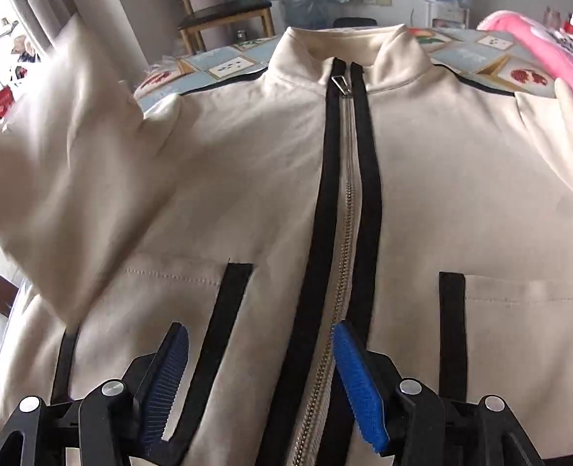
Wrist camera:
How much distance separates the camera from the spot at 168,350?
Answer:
The spot at 168,350 has a depth from the camera of 8.9 cm.
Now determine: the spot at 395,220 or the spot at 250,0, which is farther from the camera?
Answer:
Comparing the spot at 395,220 with the spot at 250,0, the object at greater depth is the spot at 250,0.
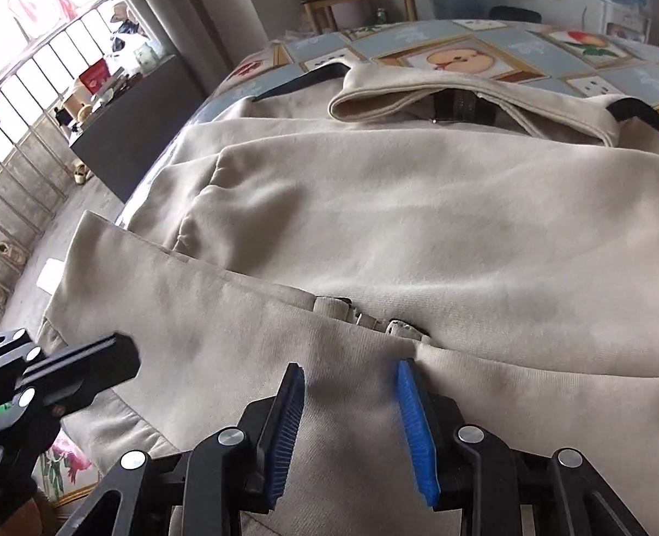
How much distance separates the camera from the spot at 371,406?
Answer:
The spot at 371,406 has a depth from the camera of 11.3 cm.
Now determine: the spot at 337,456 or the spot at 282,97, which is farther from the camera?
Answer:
Comparing the spot at 337,456 with the spot at 282,97, the object at greater depth is the spot at 282,97.
